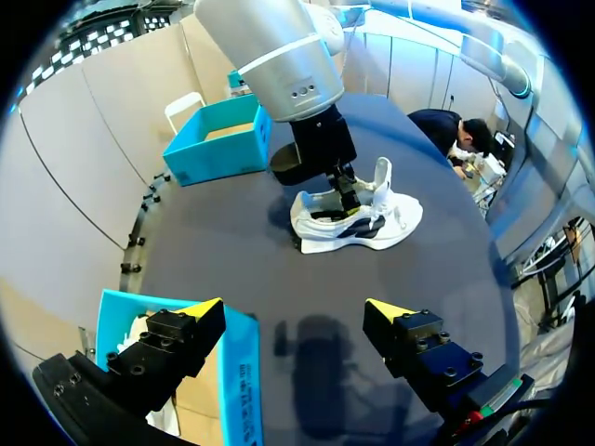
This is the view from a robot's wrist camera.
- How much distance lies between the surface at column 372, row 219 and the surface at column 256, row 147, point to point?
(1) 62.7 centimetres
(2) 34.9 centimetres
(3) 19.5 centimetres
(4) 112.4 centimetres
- 2
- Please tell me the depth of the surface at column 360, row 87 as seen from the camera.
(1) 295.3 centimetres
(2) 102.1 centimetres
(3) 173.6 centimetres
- 3
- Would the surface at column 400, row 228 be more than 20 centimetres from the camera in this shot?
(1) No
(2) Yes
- 2
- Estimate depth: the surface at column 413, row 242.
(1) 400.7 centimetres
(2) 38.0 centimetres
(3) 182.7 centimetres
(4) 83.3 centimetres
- 2
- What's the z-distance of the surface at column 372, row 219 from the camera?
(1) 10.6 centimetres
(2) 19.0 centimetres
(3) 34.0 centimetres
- 3
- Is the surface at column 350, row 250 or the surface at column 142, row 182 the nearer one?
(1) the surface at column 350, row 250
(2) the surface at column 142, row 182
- 1
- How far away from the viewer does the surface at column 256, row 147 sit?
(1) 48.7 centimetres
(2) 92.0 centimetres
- 1
